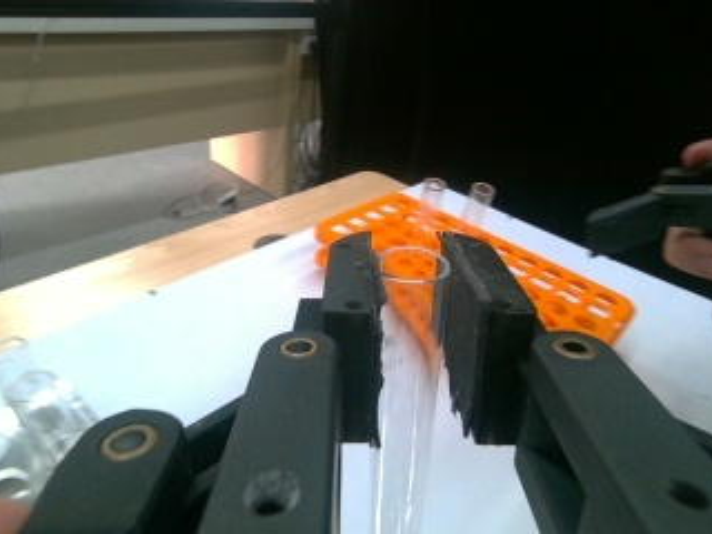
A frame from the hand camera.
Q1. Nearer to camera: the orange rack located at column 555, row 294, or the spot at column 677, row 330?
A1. the orange rack located at column 555, row 294

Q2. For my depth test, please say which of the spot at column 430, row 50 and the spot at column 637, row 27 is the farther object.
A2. the spot at column 430, row 50

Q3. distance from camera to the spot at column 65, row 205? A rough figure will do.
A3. 182 cm

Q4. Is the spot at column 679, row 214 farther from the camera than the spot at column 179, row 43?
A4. no

